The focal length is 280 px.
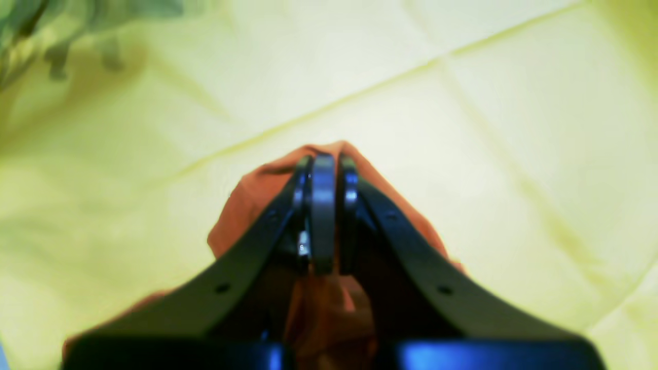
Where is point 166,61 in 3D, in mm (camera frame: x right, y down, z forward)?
(-129, -97, 221)

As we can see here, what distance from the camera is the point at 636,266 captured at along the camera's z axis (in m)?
0.208

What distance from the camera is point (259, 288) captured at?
63 millimetres

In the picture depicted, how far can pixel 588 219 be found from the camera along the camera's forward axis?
0.215m

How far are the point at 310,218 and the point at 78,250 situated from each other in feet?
0.599

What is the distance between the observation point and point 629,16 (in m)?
0.272

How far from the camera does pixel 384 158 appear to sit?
214 millimetres

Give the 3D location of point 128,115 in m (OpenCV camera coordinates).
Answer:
(-0.149, -0.051, 0.207)

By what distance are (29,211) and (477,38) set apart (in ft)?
1.218

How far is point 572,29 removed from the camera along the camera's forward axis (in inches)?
10.36

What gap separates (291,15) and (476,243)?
0.778ft

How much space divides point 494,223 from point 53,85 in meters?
0.346

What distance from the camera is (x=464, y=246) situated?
0.202 meters

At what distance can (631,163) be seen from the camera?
23.0 cm

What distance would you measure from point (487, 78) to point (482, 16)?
0.067 metres

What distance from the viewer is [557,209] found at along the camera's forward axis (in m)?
0.215

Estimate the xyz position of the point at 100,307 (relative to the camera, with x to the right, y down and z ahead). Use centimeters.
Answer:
(-14.4, 7.7, 17.5)

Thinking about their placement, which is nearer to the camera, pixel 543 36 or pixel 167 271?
pixel 167 271

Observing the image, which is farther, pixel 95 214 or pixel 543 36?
pixel 543 36

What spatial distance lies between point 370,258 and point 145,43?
25.1 centimetres

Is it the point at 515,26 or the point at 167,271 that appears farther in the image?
the point at 515,26
